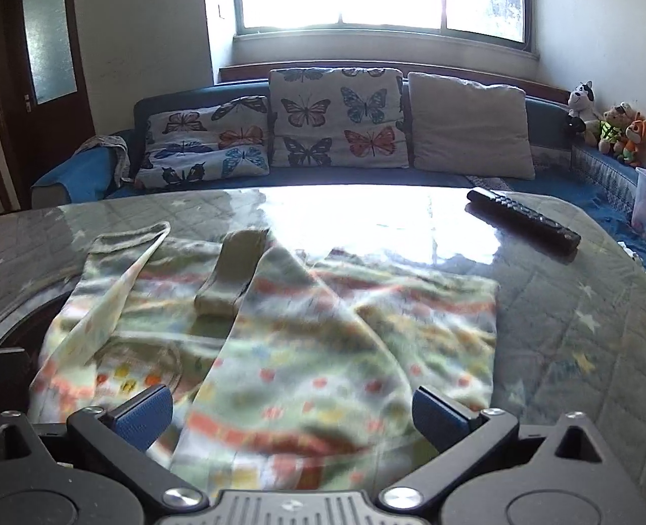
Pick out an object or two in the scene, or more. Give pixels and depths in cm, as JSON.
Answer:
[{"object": "shirt", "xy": [292, 332], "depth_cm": 25.7}, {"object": "remote", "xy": [523, 215], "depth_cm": 42.4}]

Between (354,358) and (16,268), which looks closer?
(354,358)

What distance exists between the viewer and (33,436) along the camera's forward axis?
2.26 inches

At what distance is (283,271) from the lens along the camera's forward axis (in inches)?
11.82

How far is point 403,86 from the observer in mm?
1604

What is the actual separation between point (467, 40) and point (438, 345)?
2565mm

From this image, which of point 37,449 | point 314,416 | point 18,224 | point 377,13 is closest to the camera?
point 37,449

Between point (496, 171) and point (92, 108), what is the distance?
7.111ft

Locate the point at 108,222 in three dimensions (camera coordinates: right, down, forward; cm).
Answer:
(-29.7, -6.1, 46.3)

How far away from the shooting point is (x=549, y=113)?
157.7 centimetres

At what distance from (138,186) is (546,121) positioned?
198.4 cm

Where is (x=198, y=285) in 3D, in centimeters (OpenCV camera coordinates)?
(-11.2, 2.0, 32.8)

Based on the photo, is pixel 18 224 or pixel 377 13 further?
pixel 377 13

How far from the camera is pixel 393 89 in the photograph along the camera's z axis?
155.4 centimetres

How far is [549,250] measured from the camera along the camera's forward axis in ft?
1.260

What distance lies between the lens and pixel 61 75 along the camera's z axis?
188.0cm

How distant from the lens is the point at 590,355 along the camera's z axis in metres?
0.244

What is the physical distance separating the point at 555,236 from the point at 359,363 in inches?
12.44
